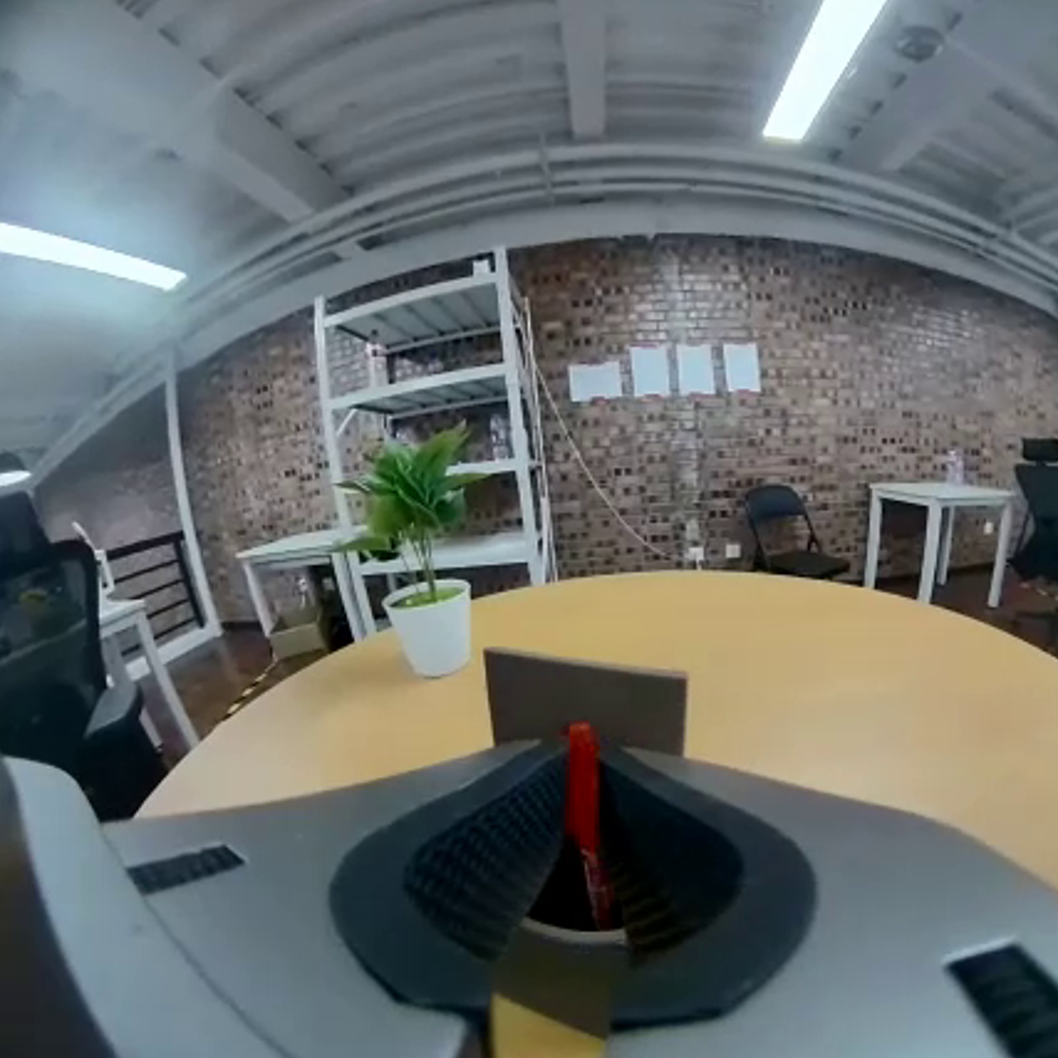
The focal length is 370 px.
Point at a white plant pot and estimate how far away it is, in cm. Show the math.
Position in the image: (432, 635)
Opposite edges: (392, 629), (469, 629)
Span in pixels = 469 - 392 = 77 px
Real span: about 9.5 cm
Depth = focal length * real span / span in pixels = 370 * 9.5 / 77 = 45.6 cm
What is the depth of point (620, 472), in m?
2.138
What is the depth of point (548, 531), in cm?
210.8
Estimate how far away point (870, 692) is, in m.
0.309
